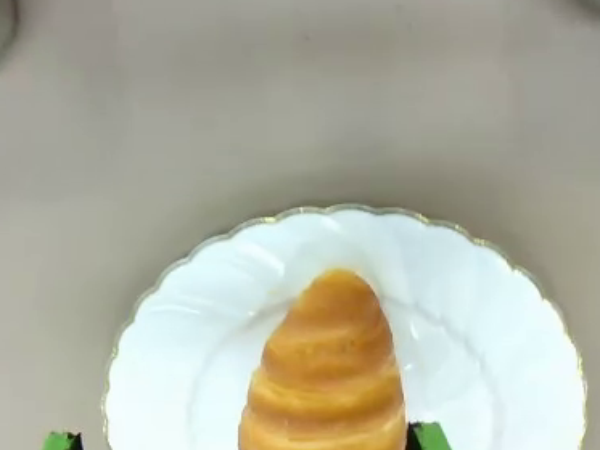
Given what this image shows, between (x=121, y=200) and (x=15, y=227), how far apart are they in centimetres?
5.7

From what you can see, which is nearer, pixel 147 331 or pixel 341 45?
pixel 341 45

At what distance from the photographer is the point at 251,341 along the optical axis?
238 millimetres

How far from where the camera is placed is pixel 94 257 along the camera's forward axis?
0.25 meters

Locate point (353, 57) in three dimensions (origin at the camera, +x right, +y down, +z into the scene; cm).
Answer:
(2.1, -6.4, 21.6)

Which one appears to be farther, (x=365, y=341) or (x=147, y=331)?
(x=147, y=331)

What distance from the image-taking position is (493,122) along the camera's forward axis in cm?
21.7

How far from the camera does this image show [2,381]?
269 mm

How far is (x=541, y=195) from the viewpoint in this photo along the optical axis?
222mm

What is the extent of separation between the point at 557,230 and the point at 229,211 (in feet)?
0.45

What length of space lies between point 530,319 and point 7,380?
0.26m

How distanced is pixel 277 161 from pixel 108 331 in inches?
4.42

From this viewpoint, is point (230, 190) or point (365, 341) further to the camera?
point (230, 190)

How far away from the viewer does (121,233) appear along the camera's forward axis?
0.796 ft

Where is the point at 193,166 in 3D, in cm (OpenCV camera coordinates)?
(-4.3, -2.4, 23.2)

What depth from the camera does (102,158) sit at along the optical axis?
23.5 centimetres

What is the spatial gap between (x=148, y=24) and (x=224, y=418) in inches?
6.84

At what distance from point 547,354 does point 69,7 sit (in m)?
0.24

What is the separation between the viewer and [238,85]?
0.731 ft

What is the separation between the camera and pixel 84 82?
22.7cm

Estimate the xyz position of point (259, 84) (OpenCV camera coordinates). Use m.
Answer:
(-0.015, -0.055, 0.222)
